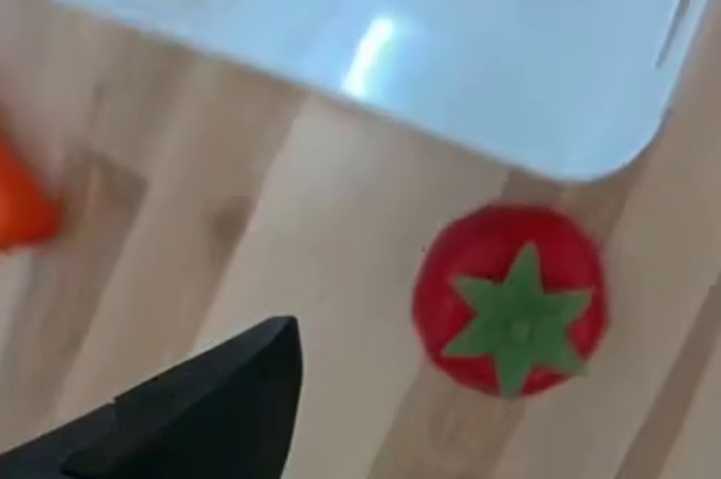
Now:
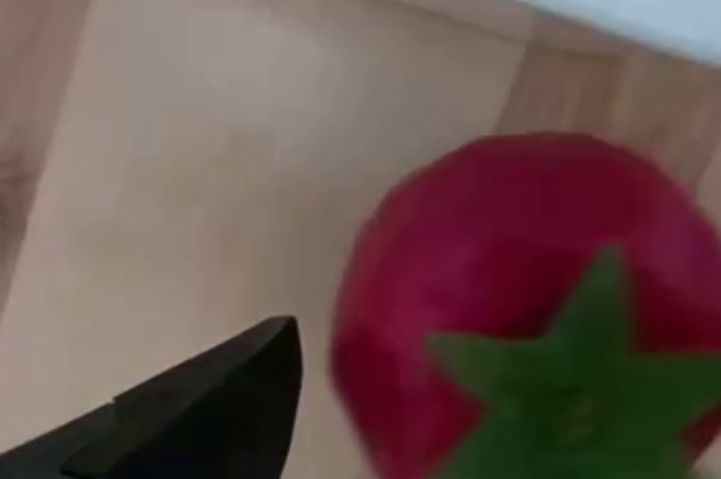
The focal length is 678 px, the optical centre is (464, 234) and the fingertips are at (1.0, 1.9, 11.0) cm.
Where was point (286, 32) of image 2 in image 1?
[385, 153]
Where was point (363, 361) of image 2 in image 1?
[427, 305]
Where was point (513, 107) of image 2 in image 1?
[506, 193]
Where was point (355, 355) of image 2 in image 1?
[423, 303]
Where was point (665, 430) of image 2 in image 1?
[558, 330]
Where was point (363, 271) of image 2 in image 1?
[430, 265]
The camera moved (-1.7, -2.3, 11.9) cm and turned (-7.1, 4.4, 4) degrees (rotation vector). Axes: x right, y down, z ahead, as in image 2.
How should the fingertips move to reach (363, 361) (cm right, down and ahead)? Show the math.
Same point in image 1: (427, 305)
Lens distortion: small
With the camera's turn undone = (427, 305) rotated by (7.1, -4.4, -4) degrees = (377, 225)
Disparity in y = 225 − 361 = -136 px
Pixels from centre = 225 − 234 = -9 px
Depth = (focal length × move down − pixels from centre × move ahead) / disparity = (678 × (-2.3) − (-9) × 11.9) / (-136) = (-1559.4 − (-107.1)) / (-136) = -1452.3 / (-136) = 10.7 cm
Right of the camera = (x − centre x) × depth / focal length = (363 − 464) × 10.7 / 678 = -1.6 cm
Down from the camera = (y − centre y) × depth / focal length = (361 − 234) × 10.7 / 678 = 2.0 cm
From the fingertips = (right, down, depth) − fingertips = (-1.6, 2.0, 10.7) − (1.0, 1.9, 11.0) = (-2.6, 0.1, -0.3) cm
Would closing now pinch that exact spot? maybe
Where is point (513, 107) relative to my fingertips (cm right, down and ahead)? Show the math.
Same point in image 1: (506, 193)
Lens distortion: small
With the camera's turn undone = (506, 193) rotated by (7.1, -4.4, -4) degrees = (448, 107)
Disparity in x = 448 − 513 = -65 px
Pixels from centre = 448 − 464 = -16 px
Depth = (focal length × move right − pixels from centre × move ahead) / disparity = (678 × (-1.7) − (-16) × 11.9) / (-65) = (-1152.6 − (-190.4)) / (-65) = -962.2 / (-65) = 14.8 cm
Right of the camera = (x − centre x) × depth / focal length = (513 − 464) × 14.8 / 678 = 1.1 cm
Down from the camera = (y − centre y) × depth / focal length = (107 − 234) × 14.8 / 678 = -2.8 cm
From the fingertips = (right, down, depth) − fingertips = (1.1, -2.8, 14.8) − (1.0, 1.9, 11.0) = (0.1, -4.7, 3.8) cm
Would closing now pinch that exact spot? no
